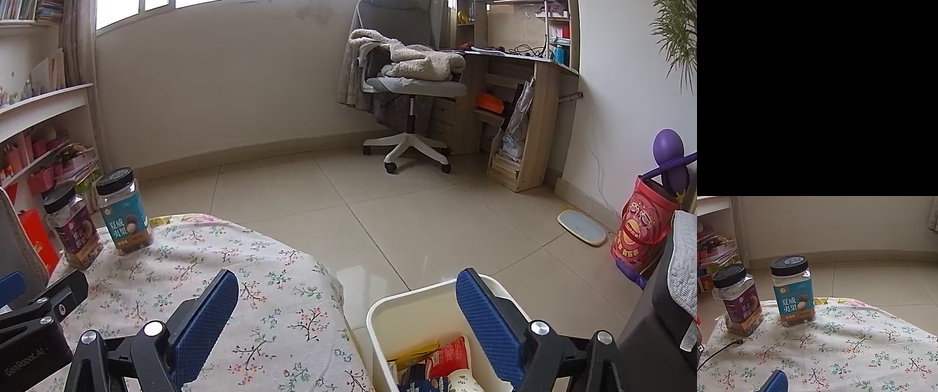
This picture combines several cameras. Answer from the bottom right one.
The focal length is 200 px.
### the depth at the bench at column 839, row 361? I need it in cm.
38 cm.

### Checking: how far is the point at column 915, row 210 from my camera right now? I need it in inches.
55 in.

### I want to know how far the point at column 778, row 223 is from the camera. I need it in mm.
1589 mm.

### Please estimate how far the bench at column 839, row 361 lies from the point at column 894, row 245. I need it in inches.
57 in.

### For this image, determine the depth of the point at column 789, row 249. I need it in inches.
67 in.

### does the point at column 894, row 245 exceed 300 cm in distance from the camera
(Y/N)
N.

